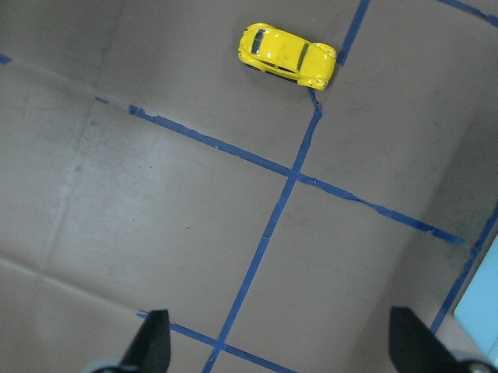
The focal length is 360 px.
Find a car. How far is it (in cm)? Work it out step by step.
Position in the image: (272, 50)
Endpoints: (240, 39), (332, 71)
Apparent size = √((332 - 240)² + (71 - 39)²) = 97 px
True size ≈ 10.6 cm
Depth = focal length · true size / apparent size = 360 · 10.6 / 97 = 39.3 cm
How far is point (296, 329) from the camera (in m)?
0.459
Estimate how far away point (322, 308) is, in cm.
45.3
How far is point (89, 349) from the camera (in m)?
0.478
